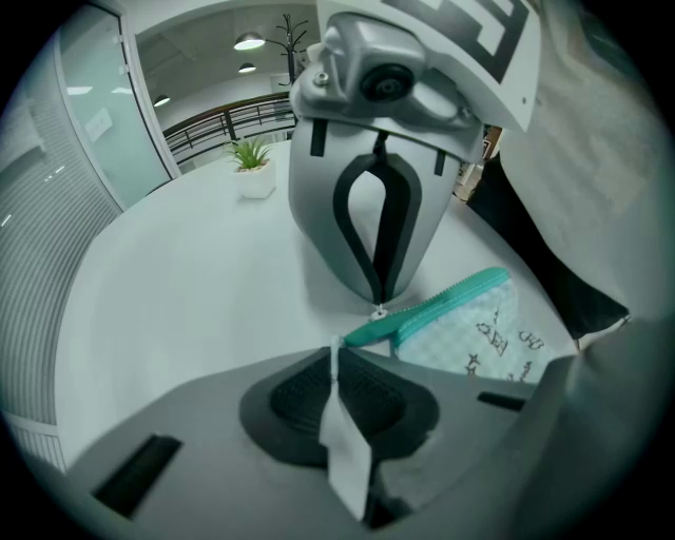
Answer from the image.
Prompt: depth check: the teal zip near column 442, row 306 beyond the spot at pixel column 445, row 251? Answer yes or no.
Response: No

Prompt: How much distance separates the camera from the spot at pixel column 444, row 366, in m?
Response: It's about 0.076 m away.

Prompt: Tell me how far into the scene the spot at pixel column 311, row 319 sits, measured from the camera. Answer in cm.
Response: I'd estimate 11.6 cm.

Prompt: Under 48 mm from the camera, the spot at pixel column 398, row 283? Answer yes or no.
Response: No

